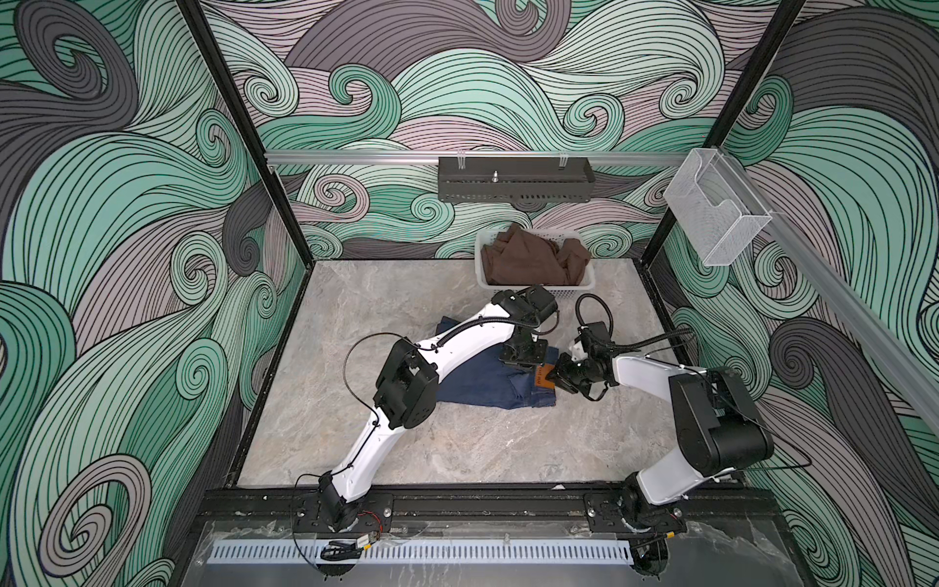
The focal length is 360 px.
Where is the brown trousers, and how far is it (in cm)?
(517, 256), 113.5 cm
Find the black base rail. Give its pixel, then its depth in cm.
(401, 510), 75.9 cm
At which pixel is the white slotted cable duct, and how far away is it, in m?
(586, 552), 0.711 m
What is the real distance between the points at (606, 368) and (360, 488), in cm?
51.5
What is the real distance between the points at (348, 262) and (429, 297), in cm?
33.5
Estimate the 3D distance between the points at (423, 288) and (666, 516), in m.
0.847
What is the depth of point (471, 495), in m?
0.780
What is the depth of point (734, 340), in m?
0.895
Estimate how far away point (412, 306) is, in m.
1.122
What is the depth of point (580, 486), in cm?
80.8
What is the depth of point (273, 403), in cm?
91.2
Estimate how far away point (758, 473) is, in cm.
81.6
